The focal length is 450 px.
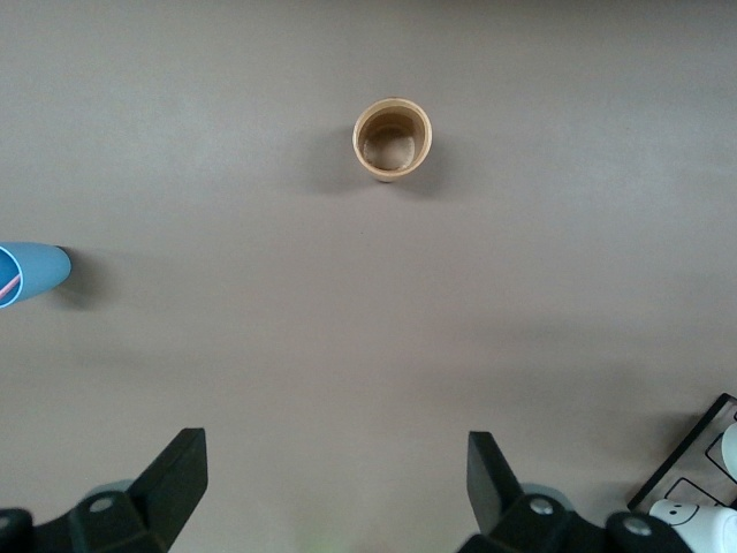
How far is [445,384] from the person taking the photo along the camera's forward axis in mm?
642

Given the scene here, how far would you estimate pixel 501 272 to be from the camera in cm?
61.5

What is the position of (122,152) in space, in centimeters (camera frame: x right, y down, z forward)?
(-33.2, -16.8, 59.1)

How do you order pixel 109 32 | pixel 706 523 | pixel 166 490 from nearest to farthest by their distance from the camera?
pixel 166 490, pixel 109 32, pixel 706 523

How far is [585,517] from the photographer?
674 millimetres

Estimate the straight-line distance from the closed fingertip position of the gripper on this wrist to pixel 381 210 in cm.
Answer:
46.5

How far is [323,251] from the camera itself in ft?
2.01

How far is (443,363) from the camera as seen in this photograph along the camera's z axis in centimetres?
63.7

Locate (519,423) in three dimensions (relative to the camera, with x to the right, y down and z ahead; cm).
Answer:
(21.8, 21.3, 65.1)

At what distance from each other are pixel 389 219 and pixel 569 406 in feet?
1.24

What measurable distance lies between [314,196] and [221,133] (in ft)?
0.48

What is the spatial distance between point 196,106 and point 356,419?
1.591ft

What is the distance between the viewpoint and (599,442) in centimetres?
65.5

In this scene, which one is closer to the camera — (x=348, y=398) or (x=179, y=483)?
(x=179, y=483)

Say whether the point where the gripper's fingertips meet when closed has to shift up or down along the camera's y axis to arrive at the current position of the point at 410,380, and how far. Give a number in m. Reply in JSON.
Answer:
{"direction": "down", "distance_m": 0.088}

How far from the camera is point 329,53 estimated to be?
22.43 inches

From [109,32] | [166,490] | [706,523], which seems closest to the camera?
[166,490]

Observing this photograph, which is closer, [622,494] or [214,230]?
[214,230]

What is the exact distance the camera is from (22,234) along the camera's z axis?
1.997 feet

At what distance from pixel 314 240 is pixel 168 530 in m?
0.50

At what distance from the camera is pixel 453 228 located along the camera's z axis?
1.988ft

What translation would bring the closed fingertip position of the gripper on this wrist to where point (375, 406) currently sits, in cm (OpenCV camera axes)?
(1.7, 12.6, 48.4)

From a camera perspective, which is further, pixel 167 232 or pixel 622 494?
pixel 622 494

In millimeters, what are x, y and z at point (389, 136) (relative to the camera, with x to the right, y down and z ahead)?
(24, -184, 578)

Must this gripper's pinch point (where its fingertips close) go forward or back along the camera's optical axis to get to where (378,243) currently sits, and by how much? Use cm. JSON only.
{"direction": "forward", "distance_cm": 44.6}

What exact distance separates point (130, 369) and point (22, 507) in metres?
0.29

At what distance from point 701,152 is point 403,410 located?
537 millimetres
